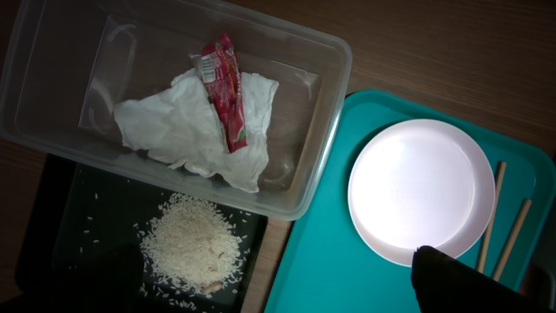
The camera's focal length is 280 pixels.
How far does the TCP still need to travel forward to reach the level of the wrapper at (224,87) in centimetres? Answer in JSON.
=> {"value_cm": 27.5}
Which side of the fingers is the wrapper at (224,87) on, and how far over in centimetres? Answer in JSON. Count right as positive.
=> {"right_cm": -6.7}
